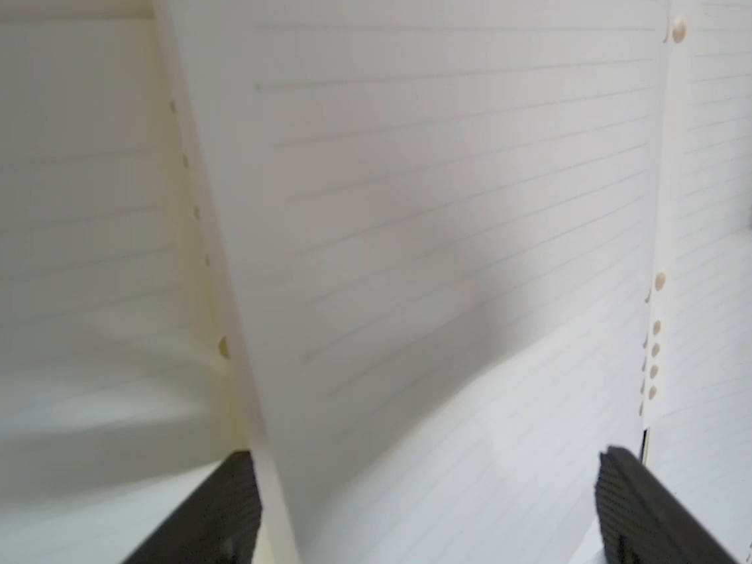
Q: What lateral offset separates the notebook at <505, 38> from the gripper's fingertips? Measure in meters.
A: 0.017 m right
Q: Given the gripper's current pointing direction, how far ahead of the fingertips is the notebook at <505, 38>? Measure in meters.
A: 0.044 m
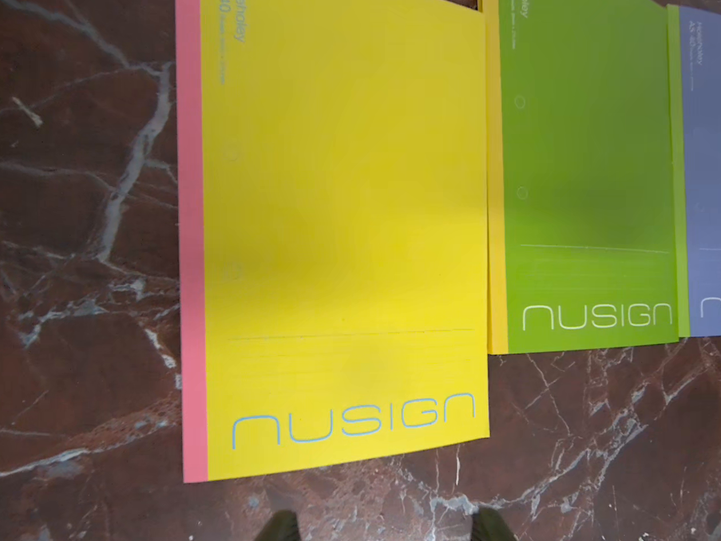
Q: What lateral offset separates the green cover at <591, 285> from the gripper's fingertips? Measure in meters.
A: 0.122 m right
Q: Given the gripper's current pointing direction, how far ahead of the fingertips is the green cover at <591, 285>? Measure in meters.
A: 0.147 m
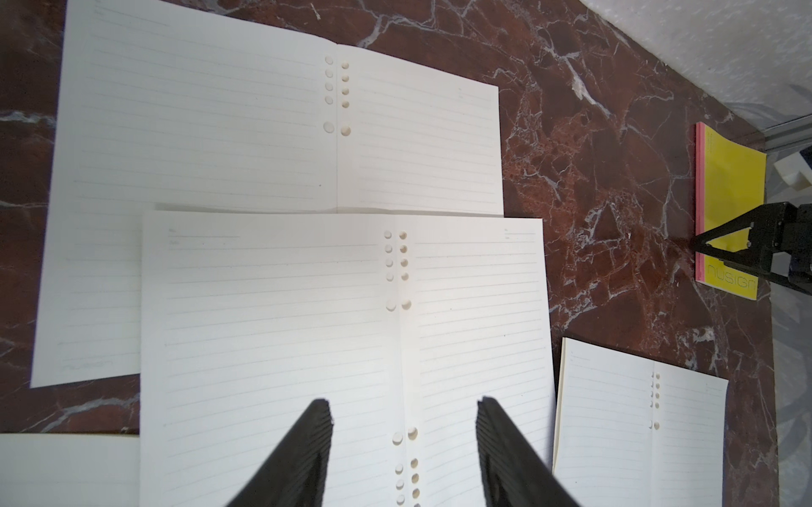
Q: What lateral offset separates the notebook at <385, 314> from the gripper's fingertips? Measure in meters.
A: 0.014 m left
Q: Given the gripper's current pointing direction, how far ahead of the fingertips is the notebook at <385, 314>? Measure in meters.
A: 0.106 m
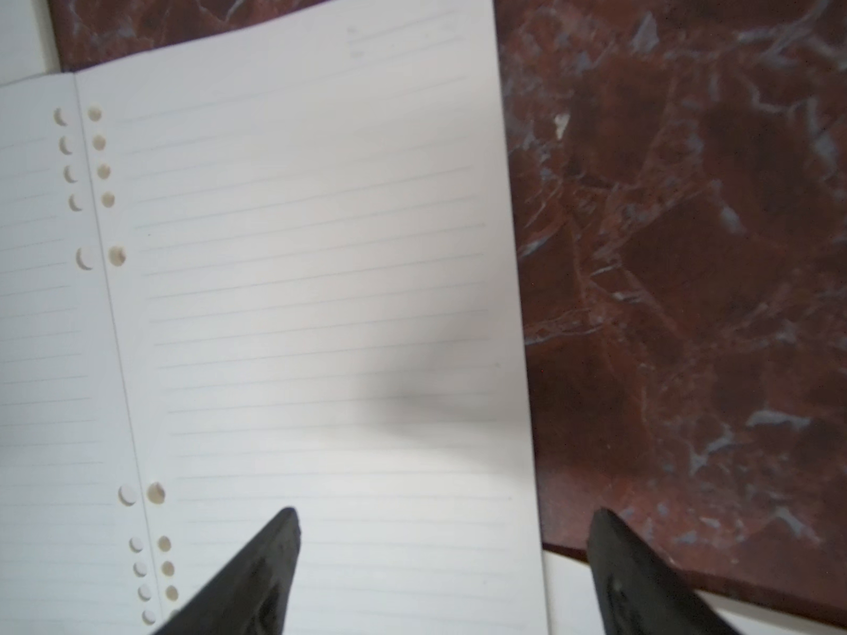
Q: What lateral offset separates the notebook at <233, 318> from the gripper's fingertips? Measure in meters.
A: 0.078 m left
Q: Given the gripper's current pointing direction, how far ahead of the fingertips is the notebook at <233, 318>? Measure in meters.
A: 0.054 m
